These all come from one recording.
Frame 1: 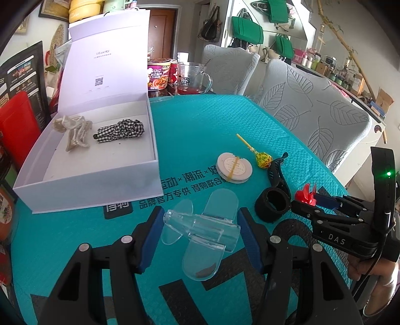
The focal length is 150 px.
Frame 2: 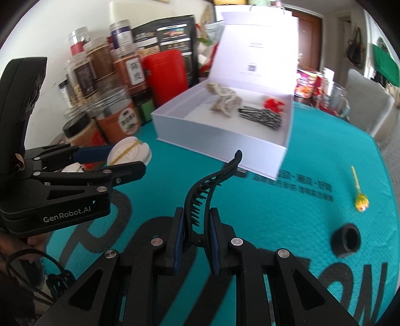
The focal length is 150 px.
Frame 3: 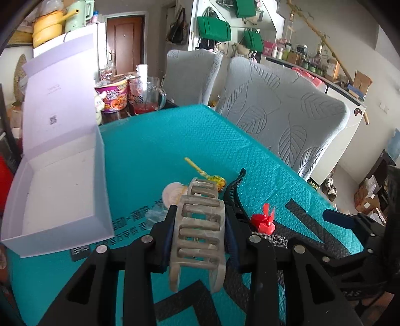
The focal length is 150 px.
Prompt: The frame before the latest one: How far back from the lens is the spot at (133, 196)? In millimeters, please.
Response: 204 millimetres

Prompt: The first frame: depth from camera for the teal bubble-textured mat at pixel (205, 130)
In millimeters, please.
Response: 291 millimetres

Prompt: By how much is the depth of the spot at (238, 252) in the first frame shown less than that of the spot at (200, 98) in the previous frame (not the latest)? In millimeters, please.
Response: 207 millimetres

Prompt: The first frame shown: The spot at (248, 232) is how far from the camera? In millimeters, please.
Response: 85 millimetres

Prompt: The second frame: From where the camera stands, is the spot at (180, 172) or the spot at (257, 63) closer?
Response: the spot at (180, 172)

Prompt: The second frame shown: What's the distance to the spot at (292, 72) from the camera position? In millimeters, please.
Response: 251 millimetres

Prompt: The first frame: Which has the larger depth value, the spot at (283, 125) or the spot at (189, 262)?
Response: the spot at (283, 125)

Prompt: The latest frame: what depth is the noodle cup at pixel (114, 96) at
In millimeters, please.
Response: 395 millimetres

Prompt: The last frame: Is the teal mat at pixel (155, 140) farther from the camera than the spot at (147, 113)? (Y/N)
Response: N

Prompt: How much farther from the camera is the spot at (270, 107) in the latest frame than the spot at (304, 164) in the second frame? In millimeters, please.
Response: 210 millimetres

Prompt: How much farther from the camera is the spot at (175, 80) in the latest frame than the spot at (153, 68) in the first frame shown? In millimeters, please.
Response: 376 millimetres

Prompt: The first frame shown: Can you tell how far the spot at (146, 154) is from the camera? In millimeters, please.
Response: 226 millimetres

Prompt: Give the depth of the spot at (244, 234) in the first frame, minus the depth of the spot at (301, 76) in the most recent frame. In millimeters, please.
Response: -262 millimetres

